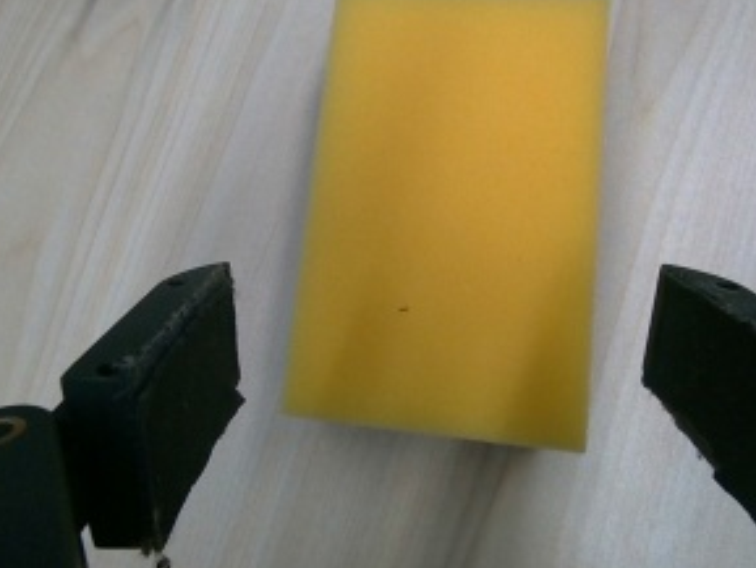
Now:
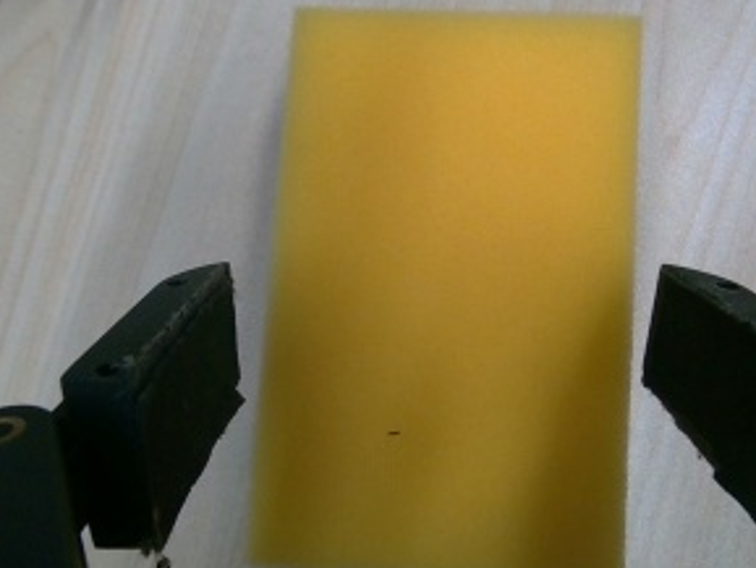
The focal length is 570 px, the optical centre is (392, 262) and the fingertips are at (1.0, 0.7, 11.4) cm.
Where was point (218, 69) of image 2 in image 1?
[272, 49]
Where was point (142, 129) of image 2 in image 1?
[208, 94]
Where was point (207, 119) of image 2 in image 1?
[261, 88]
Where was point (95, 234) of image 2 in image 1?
[165, 178]
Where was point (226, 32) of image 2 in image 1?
[279, 20]
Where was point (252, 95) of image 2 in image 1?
[299, 71]
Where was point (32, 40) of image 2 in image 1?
[123, 25]
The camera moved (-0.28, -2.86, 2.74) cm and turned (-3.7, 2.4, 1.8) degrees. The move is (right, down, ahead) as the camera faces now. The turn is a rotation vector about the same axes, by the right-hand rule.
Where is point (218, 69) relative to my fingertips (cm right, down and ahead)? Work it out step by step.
In image 1: (272, 49)
Lens distortion: small
With the camera's turn undone = (272, 49) rotated by (3.7, -2.4, -1.8) degrees = (236, 8)
Shift in y = 8 − 69 = -61 px
Pixels from centre = 8 − 262 = -254 px
Depth = (focal length × move down − pixels from centre × move ahead) ÷ shift = (570 × (-2.86) − (-254) × 2.74) ÷ (-61) = (-1630.2 − (-695.96)) ÷ (-61) = -934.24 ÷ (-61) = 15.3 cm
Right of the camera = (x − centre x) × depth ÷ focal length = (218 − 392) × 15.3 ÷ 570 = -4.7 cm
Down from the camera = (y − centre y) × depth ÷ focal length = (69 − 262) × 15.3 ÷ 570 = -5.2 cm
Offset = (right, down, depth) − fingertips = (-4.7, -5.2, 15.3) − (1.0, 0.7, 11.4) = (-5.7, -5.9, 3.9) cm
If I closed now, would that point be between the fingertips? no
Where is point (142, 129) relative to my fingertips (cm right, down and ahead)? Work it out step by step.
In image 1: (208, 94)
Lens distortion: small
With the camera's turn undone = (208, 94) rotated by (3.7, -2.4, -1.8) degrees = (171, 57)
Shift in y = 57 − 129 = -72 px
Pixels from centre = 57 − 262 = -205 px
Depth = (focal length × move down − pixels from centre × move ahead) ÷ shift = (570 × (-2.86) − (-205) × 2.74) ÷ (-72) = (-1630.2 − (-561.7)) ÷ (-72) = -1068.5 ÷ (-72) = 14.8 cm
Right of the camera = (x − centre x) × depth ÷ focal length = (142 − 392) × 14.8 ÷ 570 = -6.5 cm
Down from the camera = (y − centre y) × depth ÷ focal length = (129 − 262) × 14.8 ÷ 570 = -3.5 cm
Offset = (right, down, depth) − fingertips = (-6.5, -3.5, 14.8) − (1.0, 0.7, 11.4) = (-7.5, -4.2, 3.4) cm
If I closed now, would that point be between the fingertips? no
